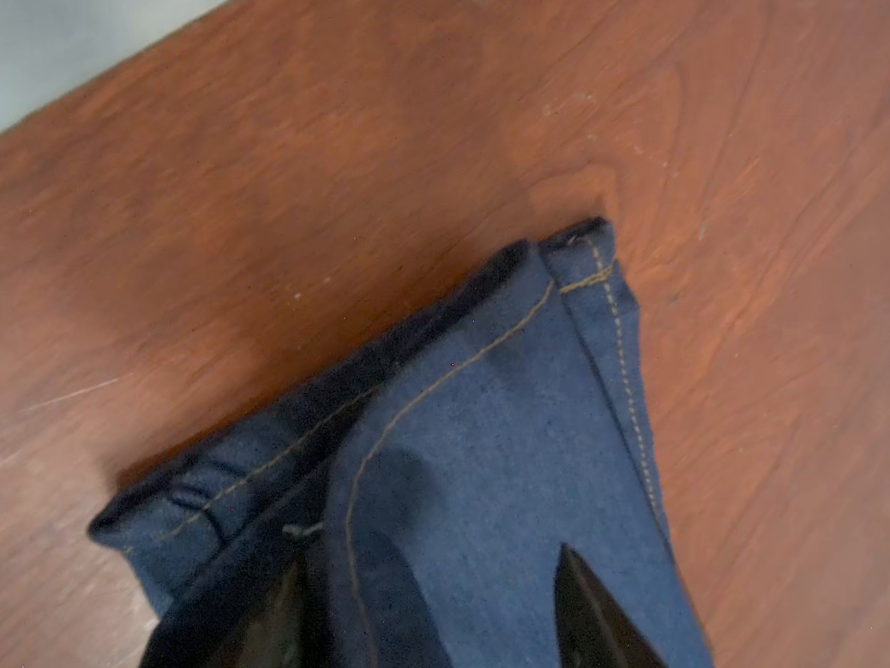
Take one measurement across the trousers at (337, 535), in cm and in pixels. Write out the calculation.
Actual size: about 18.3 cm
Edge pixels: (140, 581), (656, 463)
Size in the image = sqrt((656 - 140)^2 + (581 - 463)^2) = 529 px
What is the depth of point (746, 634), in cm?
27.6
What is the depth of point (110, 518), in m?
0.11
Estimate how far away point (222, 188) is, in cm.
10.6
